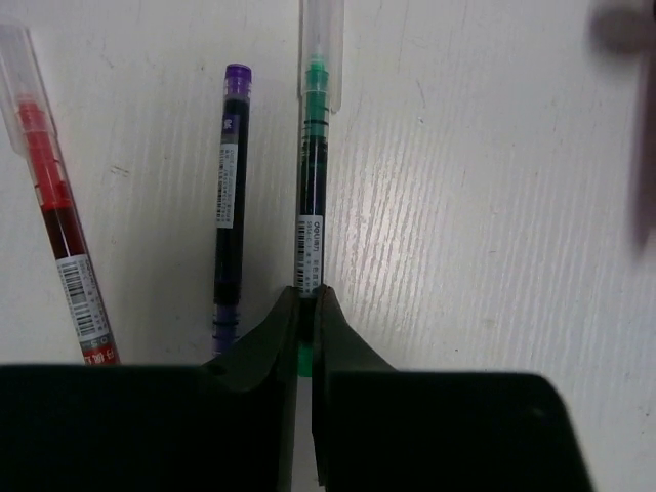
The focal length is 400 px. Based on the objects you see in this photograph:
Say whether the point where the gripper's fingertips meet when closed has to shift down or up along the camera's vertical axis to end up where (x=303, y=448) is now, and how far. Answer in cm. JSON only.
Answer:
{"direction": "down", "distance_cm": 5.9}

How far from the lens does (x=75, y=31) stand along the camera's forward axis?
0.144 m

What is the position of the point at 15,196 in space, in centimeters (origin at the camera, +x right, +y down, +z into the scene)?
(-11.3, -2.0, 14.3)

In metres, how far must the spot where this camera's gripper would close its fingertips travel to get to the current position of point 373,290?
0.024

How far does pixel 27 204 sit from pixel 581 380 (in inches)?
8.83

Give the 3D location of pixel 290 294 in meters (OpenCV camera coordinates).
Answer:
(-0.013, 0.014, 0.135)

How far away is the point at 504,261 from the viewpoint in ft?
0.519

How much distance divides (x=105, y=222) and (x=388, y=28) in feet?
0.424

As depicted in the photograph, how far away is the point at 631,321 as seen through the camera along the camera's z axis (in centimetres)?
16.3

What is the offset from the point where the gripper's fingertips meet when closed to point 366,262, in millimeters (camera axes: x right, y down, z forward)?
(21, -12, 4)

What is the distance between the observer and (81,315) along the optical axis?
0.456 feet

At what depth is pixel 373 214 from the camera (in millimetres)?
154

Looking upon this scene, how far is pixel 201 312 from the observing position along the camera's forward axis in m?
0.150

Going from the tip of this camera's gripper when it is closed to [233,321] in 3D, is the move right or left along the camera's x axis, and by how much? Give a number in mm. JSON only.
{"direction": "left", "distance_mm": 28}

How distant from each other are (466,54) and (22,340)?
199 mm

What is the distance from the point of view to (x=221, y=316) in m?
0.145

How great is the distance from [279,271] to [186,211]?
0.134ft

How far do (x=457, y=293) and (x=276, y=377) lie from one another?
0.098m

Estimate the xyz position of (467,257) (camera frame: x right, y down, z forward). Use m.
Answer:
(0.055, 0.002, 0.157)

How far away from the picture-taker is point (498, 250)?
158mm

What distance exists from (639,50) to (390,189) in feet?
0.383

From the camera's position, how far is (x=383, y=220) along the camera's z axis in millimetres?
154
